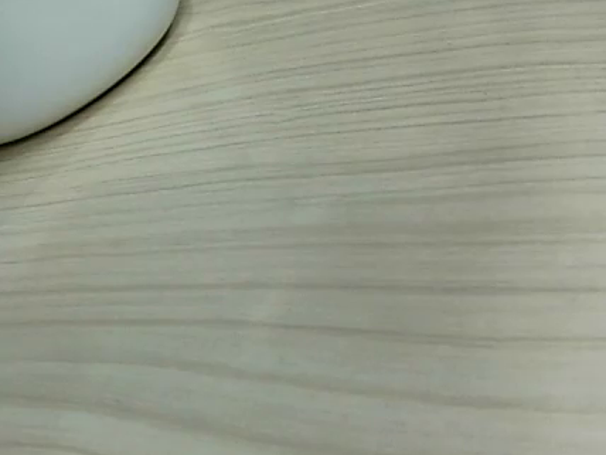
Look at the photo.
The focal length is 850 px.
Pixel (121, 6) farther than pixel (467, 363) by? Measure in centimetres. approx. 10.2 cm
Pixel (3, 167) farther than pixel (77, 299) by? Measure in centimetres. approx. 7.0 cm
Pixel (234, 51) farther than pixel (256, 408) by? Measure in centimetres. approx. 9.6 cm
How far off is pixel (77, 299) from pixel (234, 51)? Measure in centimetres. approx. 8.3 cm
Find the real distance, not the image one, between pixel (467, 363) and pixel (118, 180). Measure in centimetres. approx. 10.1 cm
